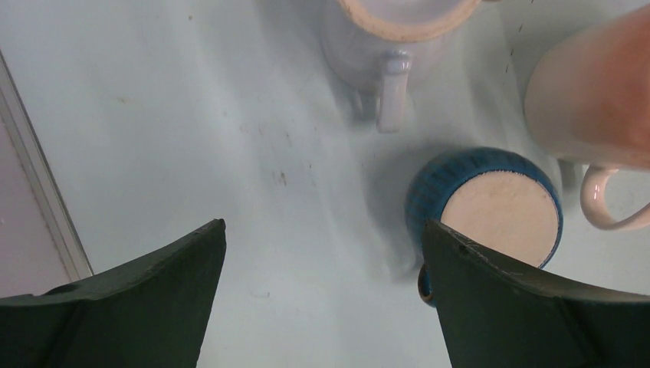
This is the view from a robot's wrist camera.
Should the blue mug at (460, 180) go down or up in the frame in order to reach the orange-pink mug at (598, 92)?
up
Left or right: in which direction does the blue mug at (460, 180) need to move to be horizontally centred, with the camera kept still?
left
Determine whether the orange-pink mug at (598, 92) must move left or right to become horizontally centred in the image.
left
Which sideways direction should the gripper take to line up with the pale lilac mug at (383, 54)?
right
